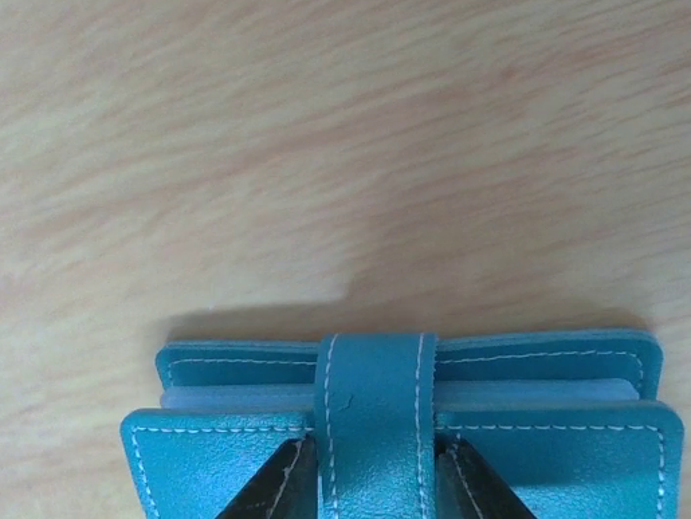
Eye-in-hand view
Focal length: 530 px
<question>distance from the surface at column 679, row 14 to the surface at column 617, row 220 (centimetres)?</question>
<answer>3.4 centimetres.</answer>
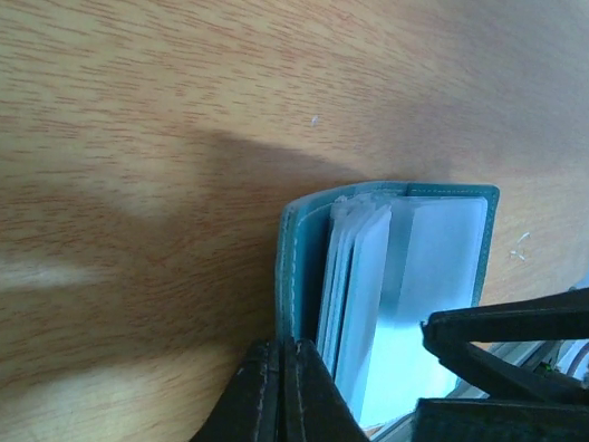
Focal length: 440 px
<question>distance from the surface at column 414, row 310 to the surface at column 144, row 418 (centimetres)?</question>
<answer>10.5 centimetres.</answer>
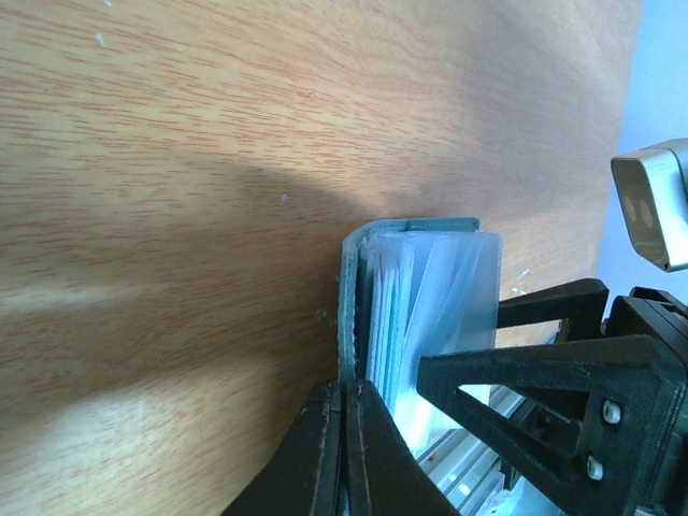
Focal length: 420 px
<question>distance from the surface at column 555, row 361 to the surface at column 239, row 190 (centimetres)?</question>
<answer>11.2 centimetres.</answer>
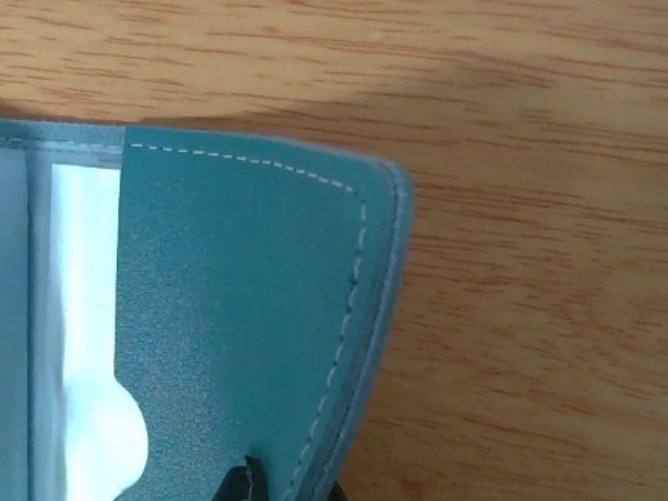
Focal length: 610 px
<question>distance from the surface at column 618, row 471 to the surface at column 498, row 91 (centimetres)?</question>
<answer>5.6 centimetres.</answer>
